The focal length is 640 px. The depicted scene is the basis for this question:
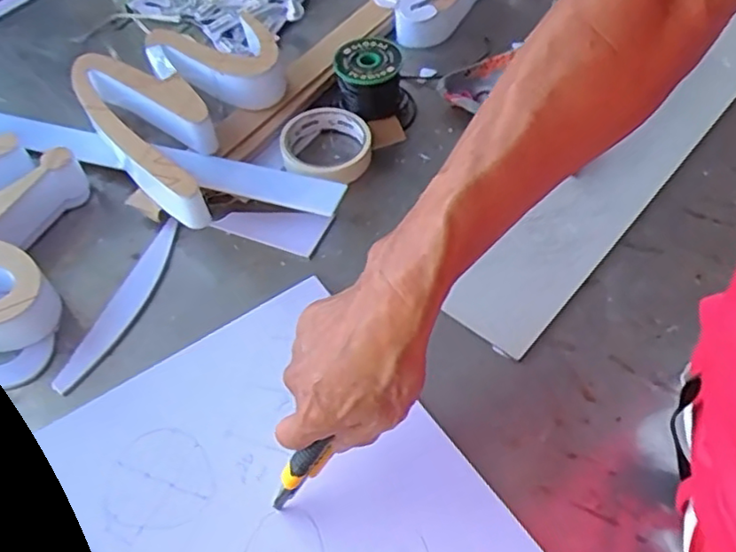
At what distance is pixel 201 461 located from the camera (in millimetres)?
468

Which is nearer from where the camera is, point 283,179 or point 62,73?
point 283,179

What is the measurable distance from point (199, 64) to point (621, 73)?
1.528 ft

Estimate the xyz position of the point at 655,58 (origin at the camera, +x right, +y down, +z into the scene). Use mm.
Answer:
(148, -112, 330)

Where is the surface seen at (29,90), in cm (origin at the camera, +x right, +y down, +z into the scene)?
(-39.7, -21.8, 75.3)

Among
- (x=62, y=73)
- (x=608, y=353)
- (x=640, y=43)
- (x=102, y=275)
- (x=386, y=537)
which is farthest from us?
(x=62, y=73)

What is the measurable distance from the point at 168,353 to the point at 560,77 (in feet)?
1.214

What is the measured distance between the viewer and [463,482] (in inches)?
17.80

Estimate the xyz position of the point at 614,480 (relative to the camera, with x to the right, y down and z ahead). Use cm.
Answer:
(17.4, 14.5, 45.4)

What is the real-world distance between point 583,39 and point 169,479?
39.2 centimetres

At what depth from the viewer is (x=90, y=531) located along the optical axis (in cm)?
44.5

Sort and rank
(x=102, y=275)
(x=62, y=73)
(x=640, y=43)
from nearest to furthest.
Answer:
(x=640, y=43)
(x=102, y=275)
(x=62, y=73)

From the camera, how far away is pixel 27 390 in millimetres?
515

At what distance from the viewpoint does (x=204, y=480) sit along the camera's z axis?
1.513ft

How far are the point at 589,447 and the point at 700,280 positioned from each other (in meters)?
0.192

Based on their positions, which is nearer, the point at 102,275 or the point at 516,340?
the point at 516,340

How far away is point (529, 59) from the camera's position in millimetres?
338

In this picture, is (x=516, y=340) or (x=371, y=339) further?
(x=516, y=340)

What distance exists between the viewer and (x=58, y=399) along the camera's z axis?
1.657 ft

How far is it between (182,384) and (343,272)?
0.166 m

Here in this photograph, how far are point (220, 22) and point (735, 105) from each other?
58.8 centimetres

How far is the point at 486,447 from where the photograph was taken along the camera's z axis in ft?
1.538

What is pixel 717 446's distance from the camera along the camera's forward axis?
34.5 cm
